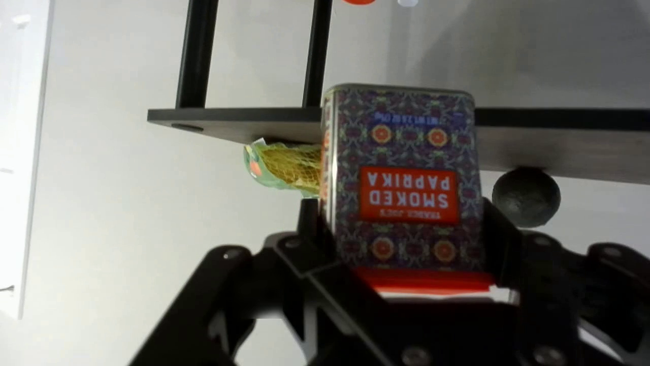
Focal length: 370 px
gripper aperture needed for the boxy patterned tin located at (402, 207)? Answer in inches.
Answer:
approx. 2.3 inches
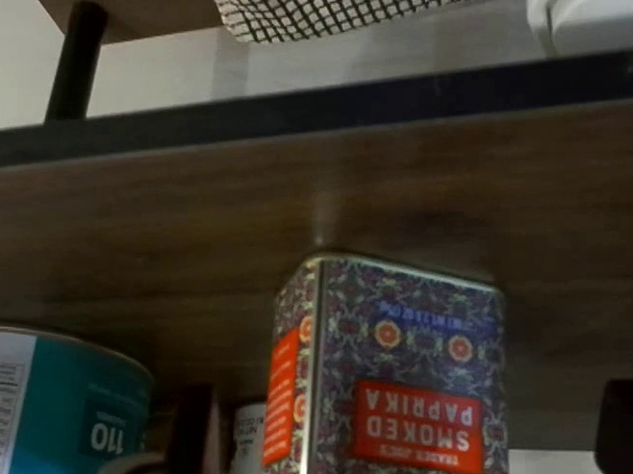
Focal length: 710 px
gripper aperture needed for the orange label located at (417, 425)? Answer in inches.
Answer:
approx. 0.8 inches
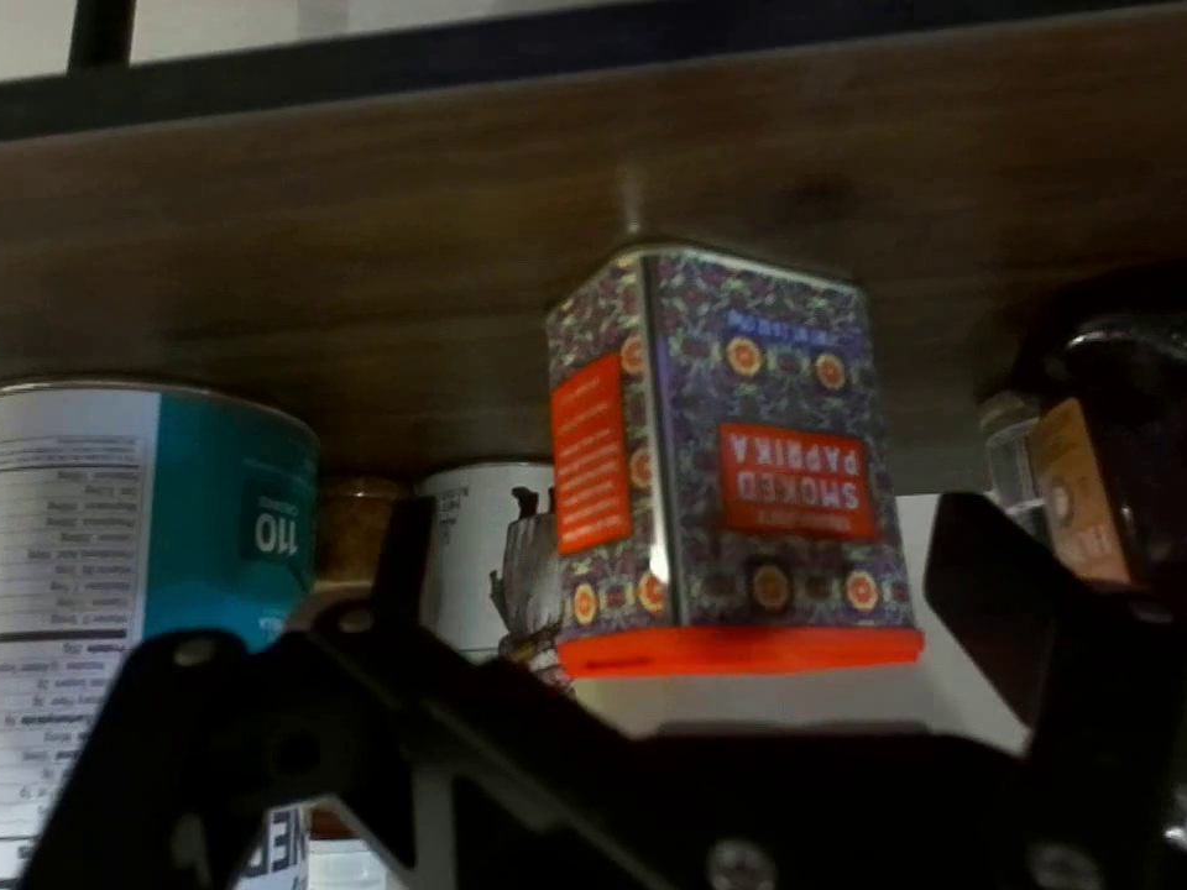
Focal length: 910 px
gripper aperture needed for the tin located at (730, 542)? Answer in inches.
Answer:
approx. 2.6 inches
